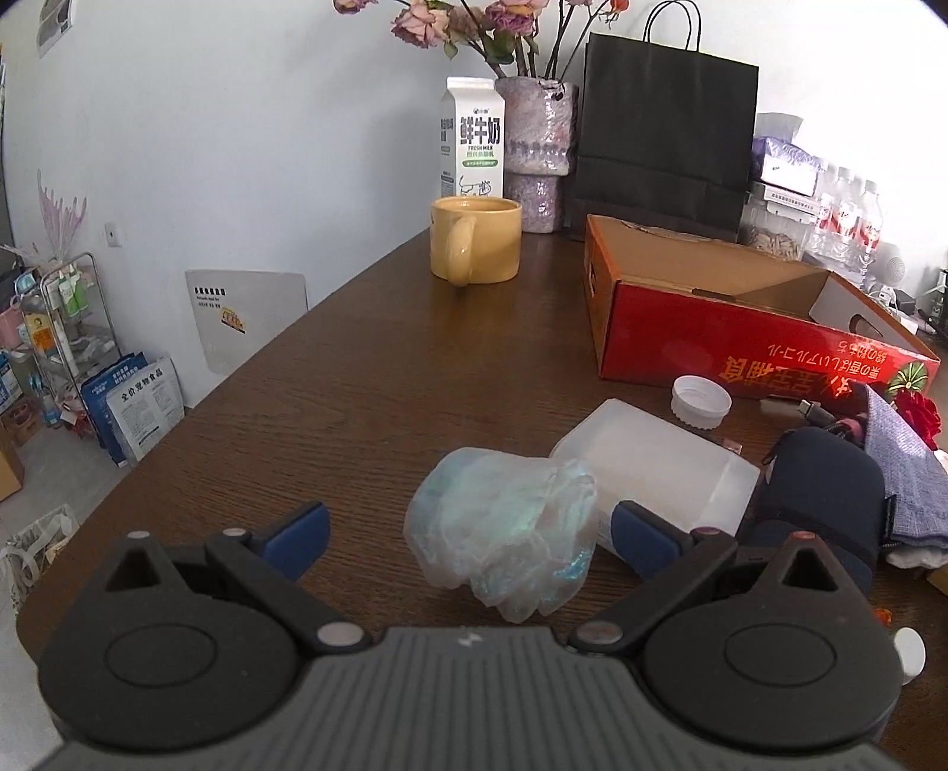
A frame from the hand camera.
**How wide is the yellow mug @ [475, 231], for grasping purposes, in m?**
Approx. 0.092m.

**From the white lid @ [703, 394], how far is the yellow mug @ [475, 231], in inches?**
Approx. 10.1in.

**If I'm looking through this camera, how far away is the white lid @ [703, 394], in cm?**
Approx. 25.6cm.

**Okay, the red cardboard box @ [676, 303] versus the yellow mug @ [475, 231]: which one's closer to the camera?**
The red cardboard box.

